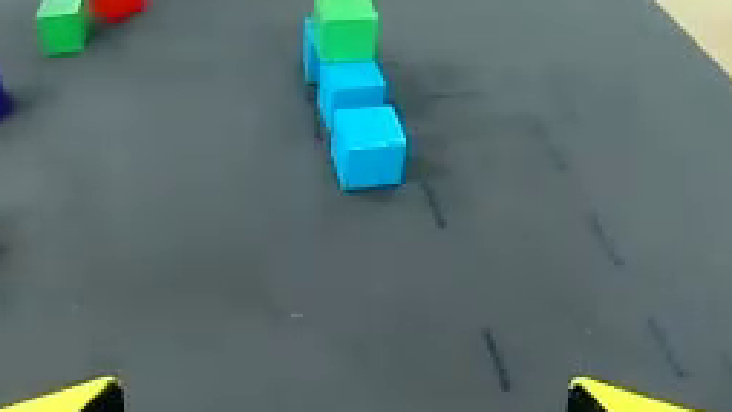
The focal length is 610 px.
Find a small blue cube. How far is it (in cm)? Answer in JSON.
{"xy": [364, 139], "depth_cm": 29.1}
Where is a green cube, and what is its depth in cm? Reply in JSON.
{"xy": [344, 21], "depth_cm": 31.6}
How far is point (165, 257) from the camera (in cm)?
26.4
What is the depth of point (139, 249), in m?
0.266
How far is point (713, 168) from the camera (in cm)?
34.9
